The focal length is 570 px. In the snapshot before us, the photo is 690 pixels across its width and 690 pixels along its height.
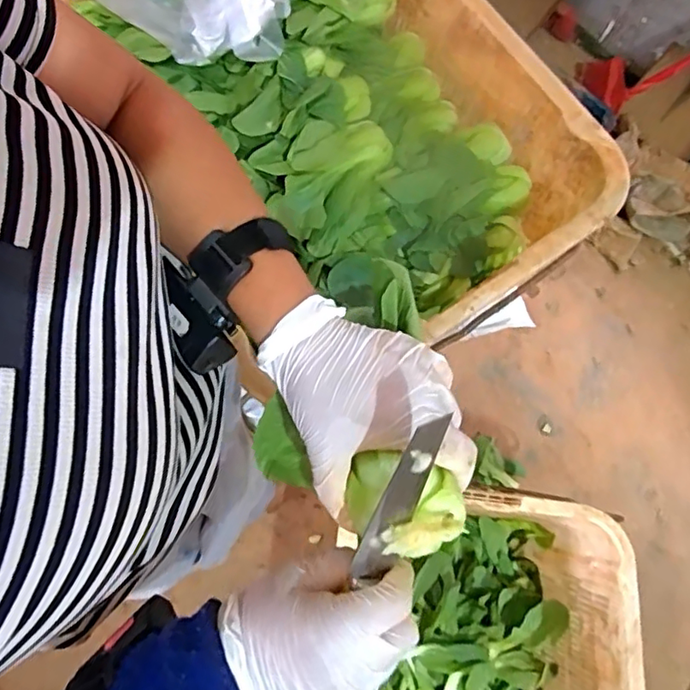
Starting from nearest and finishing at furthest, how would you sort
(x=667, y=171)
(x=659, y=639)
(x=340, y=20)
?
(x=340, y=20) < (x=659, y=639) < (x=667, y=171)

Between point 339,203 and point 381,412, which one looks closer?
point 381,412

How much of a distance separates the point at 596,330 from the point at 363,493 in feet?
4.40

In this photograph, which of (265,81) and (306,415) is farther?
(265,81)

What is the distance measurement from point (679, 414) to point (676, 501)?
0.20m

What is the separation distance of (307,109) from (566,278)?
1.07 m

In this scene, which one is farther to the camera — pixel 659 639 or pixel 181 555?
pixel 659 639

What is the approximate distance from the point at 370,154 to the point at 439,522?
1.700 feet

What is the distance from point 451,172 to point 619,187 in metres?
0.18

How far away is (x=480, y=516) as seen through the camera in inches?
51.51

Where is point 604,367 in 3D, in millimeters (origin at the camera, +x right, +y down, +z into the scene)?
(633, 47, 1467)

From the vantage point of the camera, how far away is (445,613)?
1.14m

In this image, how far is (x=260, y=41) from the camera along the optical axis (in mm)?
641

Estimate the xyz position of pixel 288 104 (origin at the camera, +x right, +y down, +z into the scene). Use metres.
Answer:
(-0.072, -0.304, 0.686)

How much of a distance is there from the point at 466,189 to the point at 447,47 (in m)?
0.21

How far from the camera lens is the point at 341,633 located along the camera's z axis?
305 mm

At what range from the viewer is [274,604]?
1.068 feet

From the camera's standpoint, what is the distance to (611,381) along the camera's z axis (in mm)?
1454

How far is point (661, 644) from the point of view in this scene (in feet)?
4.39

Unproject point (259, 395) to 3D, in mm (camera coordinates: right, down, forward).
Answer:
(-80, 45, 523)

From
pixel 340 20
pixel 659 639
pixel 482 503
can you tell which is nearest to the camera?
pixel 340 20

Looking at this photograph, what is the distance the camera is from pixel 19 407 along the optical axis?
0.21 metres

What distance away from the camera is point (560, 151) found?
65.9 cm
